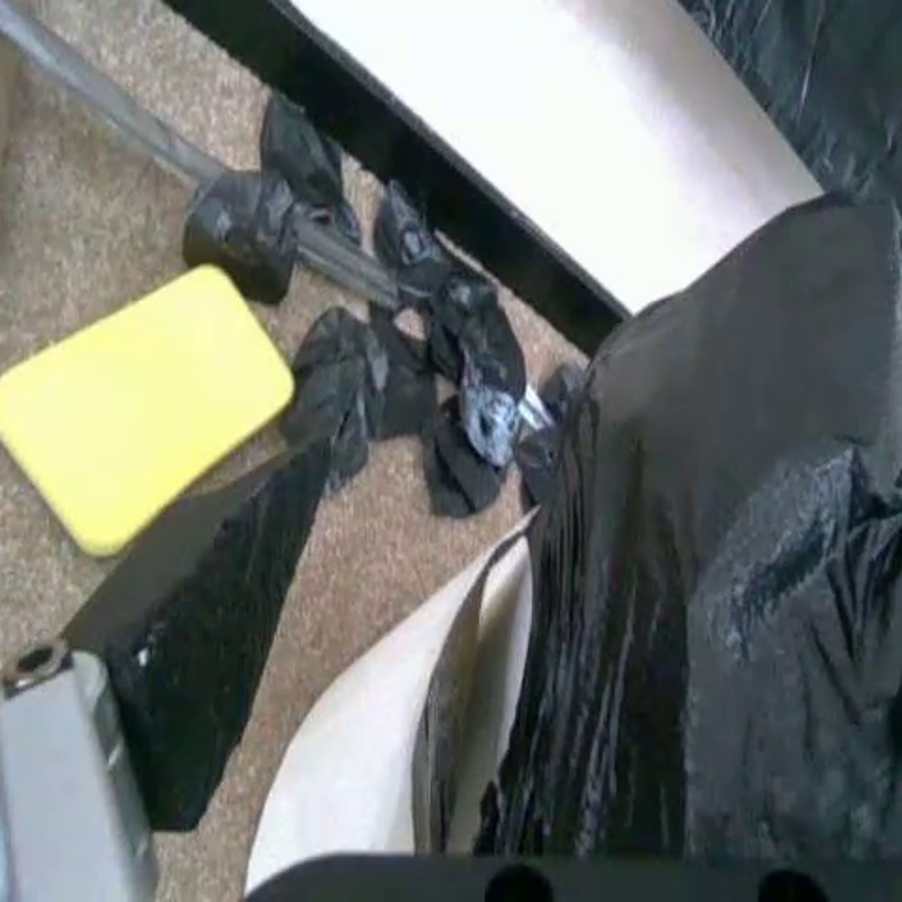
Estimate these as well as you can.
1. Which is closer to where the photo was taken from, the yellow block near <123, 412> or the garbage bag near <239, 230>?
the yellow block
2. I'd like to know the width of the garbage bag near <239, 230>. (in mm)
approx. 56mm
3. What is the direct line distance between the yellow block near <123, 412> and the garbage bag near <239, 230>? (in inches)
approx. 3.8in
